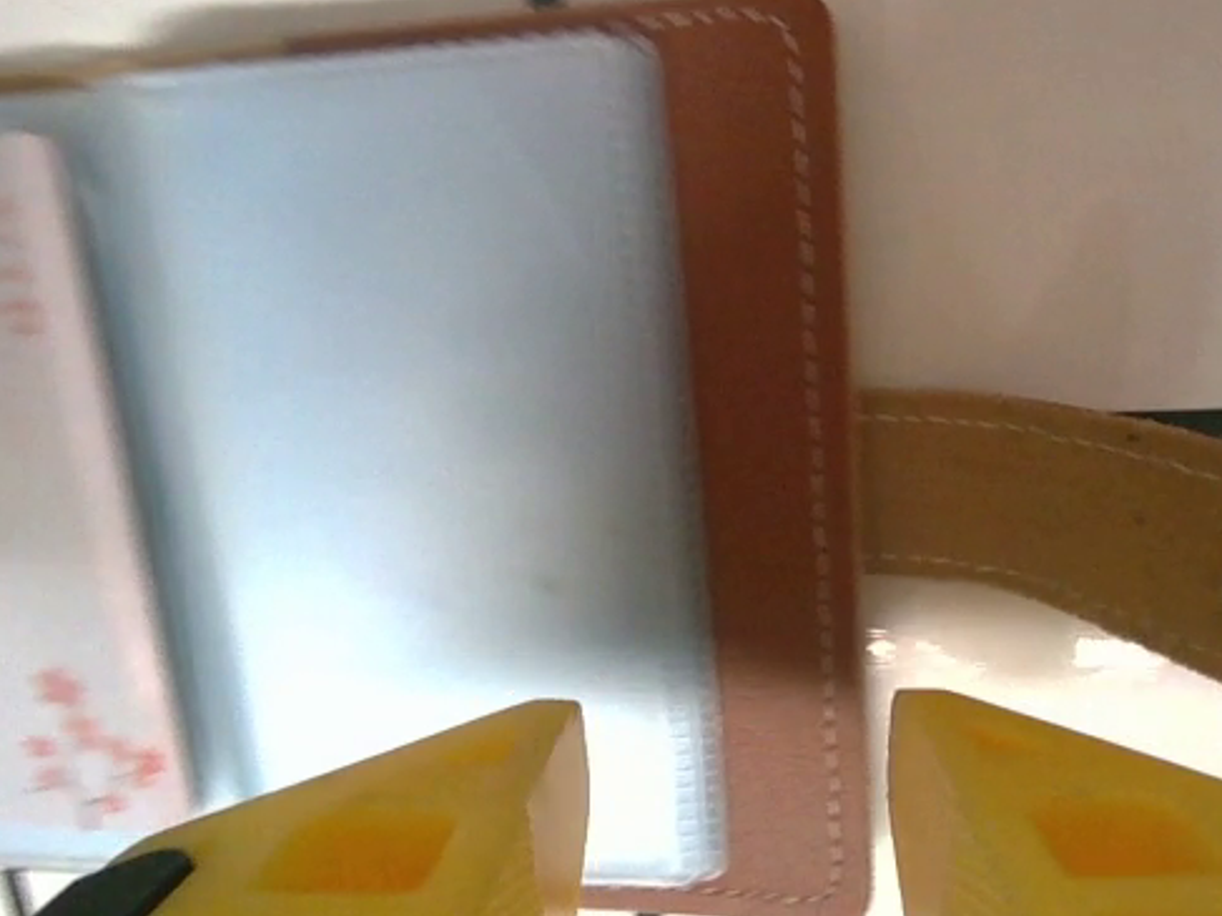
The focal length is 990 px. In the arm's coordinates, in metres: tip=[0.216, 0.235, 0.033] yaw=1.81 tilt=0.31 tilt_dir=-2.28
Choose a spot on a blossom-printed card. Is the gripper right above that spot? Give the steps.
Blossom-printed card: at (43, 701)
Spot straight below the gripper: (760, 670)
Gap right in the image ≈ -0.092 m
Gap up in the image ≈ -0.011 m
Image right, in the arm's axes = (cos(yaw), sin(yaw)) = (cos(1.81), sin(1.81)) = (-0.237, 0.972)
Image up, in the arm's axes = (-sin(yaw), cos(yaw)) = (-0.972, -0.237)
Move = gap right × image right + gap up × image up = -0.092 × (-0.237, 0.972) + (-0.011) × (-0.972, -0.237) = (0.032, -0.087) m
Goal = tip + move = (0.216, 0.235) + (0.032, -0.087) = (0.248, 0.148) m
Length of the move = √(0.032² + (-0.087)²) = 0.093 m
Lined up (within 0.02 m)? 0.093 ≥ 0.02, so no
